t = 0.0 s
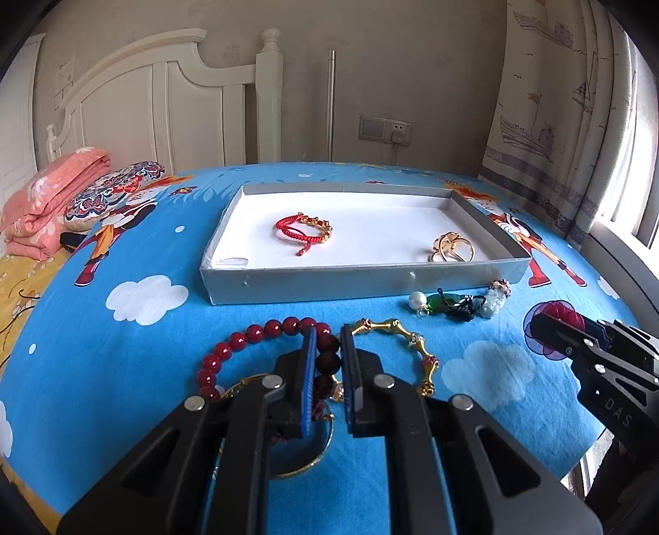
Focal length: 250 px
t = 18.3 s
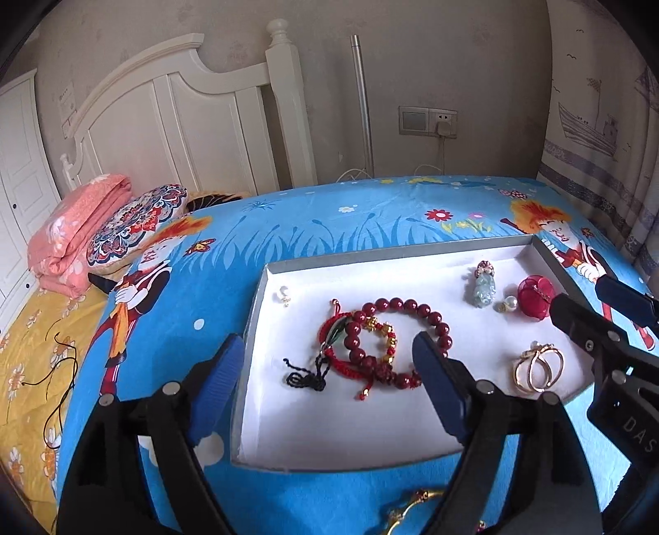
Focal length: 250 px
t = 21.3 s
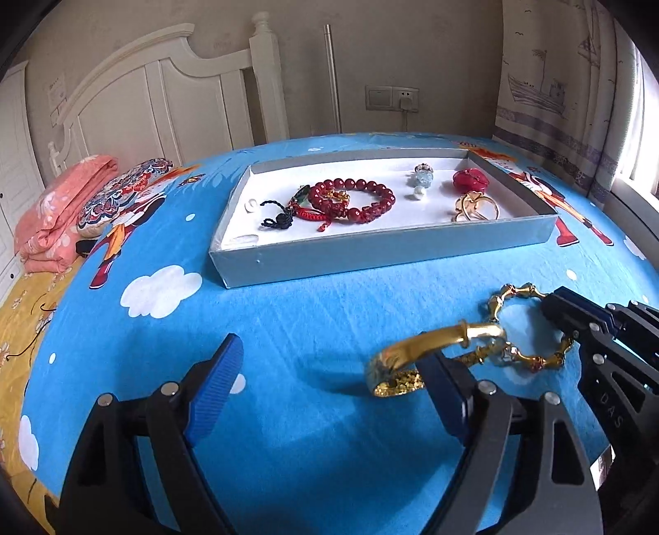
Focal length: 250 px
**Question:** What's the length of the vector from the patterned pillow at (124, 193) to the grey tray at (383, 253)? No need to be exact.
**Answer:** Approximately 68 cm.

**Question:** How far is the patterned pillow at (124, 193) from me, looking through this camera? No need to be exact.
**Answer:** Approximately 48 cm.

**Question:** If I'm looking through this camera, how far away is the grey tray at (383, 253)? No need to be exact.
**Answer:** Approximately 16 cm.

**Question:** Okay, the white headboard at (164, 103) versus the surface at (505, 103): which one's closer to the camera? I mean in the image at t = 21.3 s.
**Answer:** The surface at (505, 103).

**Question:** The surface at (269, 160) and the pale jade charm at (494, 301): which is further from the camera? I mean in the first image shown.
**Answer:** The surface at (269, 160).

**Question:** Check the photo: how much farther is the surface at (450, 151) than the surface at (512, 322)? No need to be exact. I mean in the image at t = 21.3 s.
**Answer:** Approximately 15 cm.

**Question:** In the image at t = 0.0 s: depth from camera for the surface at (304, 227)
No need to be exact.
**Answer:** Approximately 26 cm.

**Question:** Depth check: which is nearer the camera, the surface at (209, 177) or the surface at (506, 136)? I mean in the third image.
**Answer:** The surface at (209, 177).

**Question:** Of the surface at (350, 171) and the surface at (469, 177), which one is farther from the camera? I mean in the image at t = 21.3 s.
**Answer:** The surface at (350, 171).

